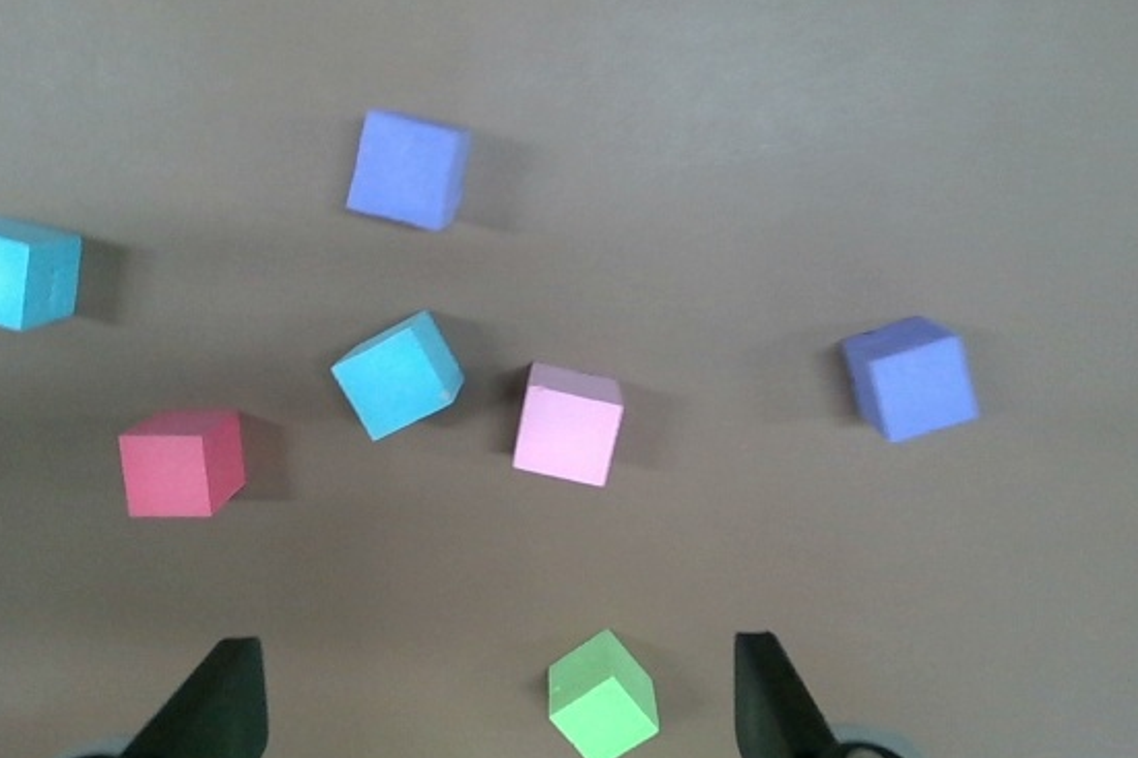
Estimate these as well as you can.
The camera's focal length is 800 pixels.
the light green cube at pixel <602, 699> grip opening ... 8.3 cm.
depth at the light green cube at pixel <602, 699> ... 58.5 cm.
